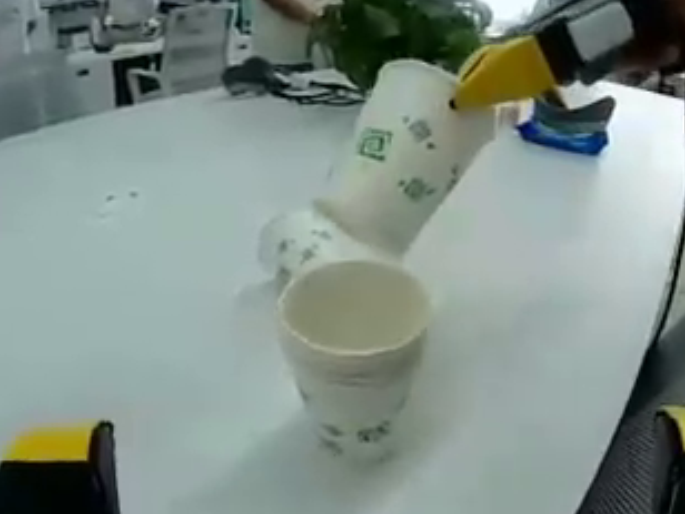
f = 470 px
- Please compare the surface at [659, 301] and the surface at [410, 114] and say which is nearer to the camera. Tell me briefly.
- Should be the surface at [410, 114].
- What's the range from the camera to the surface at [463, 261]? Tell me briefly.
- About 0.457 m from the camera.
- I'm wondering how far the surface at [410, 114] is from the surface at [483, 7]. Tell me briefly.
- Somewhere around 0.746 m.
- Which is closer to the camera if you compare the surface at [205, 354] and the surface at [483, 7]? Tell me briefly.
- Looks like the surface at [205, 354].
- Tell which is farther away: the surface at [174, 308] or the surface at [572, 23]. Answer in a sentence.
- I'd go with the surface at [174, 308].
